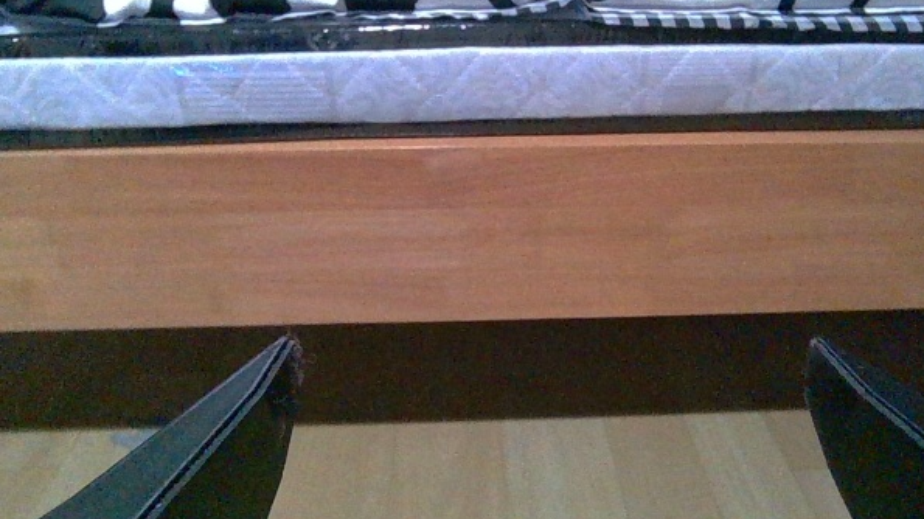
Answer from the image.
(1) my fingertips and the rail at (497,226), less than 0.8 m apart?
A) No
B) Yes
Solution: B
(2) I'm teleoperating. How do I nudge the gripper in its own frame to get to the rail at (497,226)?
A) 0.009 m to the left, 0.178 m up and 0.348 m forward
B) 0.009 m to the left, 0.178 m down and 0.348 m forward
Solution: B
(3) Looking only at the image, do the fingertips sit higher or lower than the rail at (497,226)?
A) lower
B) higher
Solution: A
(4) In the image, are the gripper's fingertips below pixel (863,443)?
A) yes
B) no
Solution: B
